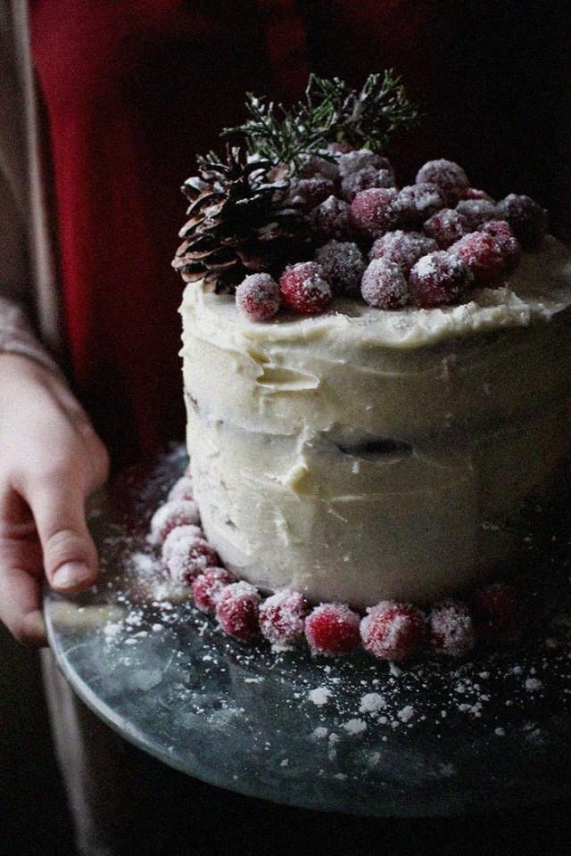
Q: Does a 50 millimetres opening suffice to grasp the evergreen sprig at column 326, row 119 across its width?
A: yes
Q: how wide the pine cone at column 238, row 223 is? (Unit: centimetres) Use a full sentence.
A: The real width of the pine cone at column 238, row 223 is roughly 3.8 centimetres.
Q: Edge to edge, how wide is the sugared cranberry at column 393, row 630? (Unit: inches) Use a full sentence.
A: The true width of the sugared cranberry at column 393, row 630 is 0.7 inches.
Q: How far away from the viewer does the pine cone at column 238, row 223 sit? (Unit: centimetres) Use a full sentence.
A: Looking through the camera, the pine cone at column 238, row 223 is about 37.4 centimetres away.
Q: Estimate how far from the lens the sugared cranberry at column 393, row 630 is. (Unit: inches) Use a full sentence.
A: From where the picture was taken, the sugared cranberry at column 393, row 630 is about 14.7 inches away.
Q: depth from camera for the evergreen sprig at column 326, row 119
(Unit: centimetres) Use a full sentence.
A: Along the camera's viewing axis, the evergreen sprig at column 326, row 119 is 41.3 centimetres out.
